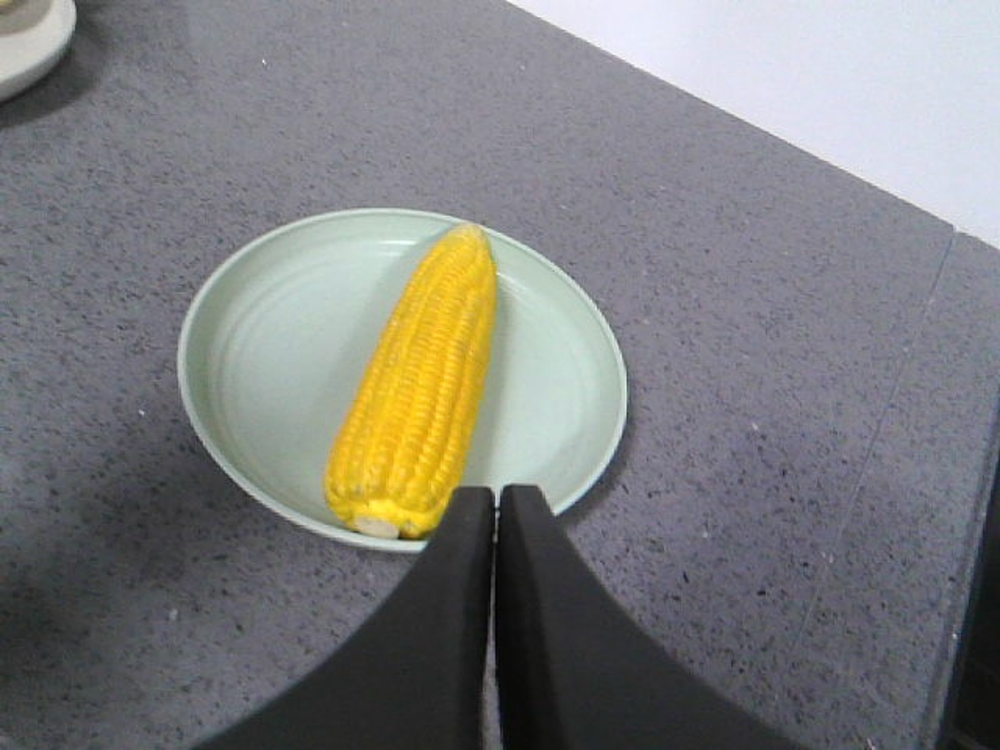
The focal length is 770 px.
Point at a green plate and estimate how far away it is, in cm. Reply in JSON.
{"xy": [283, 327], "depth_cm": 36.6}
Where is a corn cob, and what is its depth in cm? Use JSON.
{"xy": [400, 446], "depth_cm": 28.8}
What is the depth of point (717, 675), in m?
0.306
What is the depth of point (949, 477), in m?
0.403
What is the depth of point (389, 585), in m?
0.304
